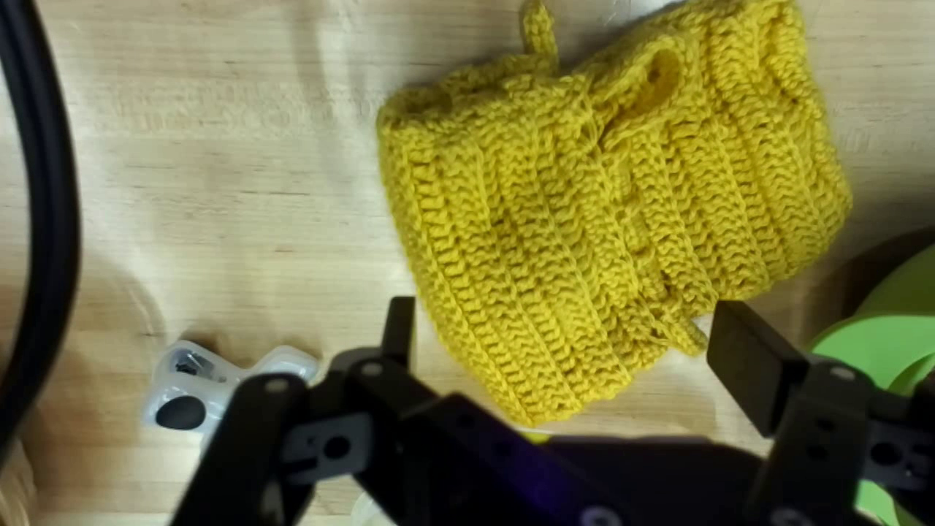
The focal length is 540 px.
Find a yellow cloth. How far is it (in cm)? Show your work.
Pixel: (615, 191)
Opposite edges: (414, 275), (813, 84)
Size in pixels = √((813 − 414)² + (275 − 84)²) = 442 px
Physical size ≈ 19.2 cm
Distance from the camera = focal length × physical size / size in pixels = 540 × 19.2 / 442 = 23.5 cm
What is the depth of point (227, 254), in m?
0.28
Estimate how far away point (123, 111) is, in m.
0.25
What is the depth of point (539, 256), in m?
0.23
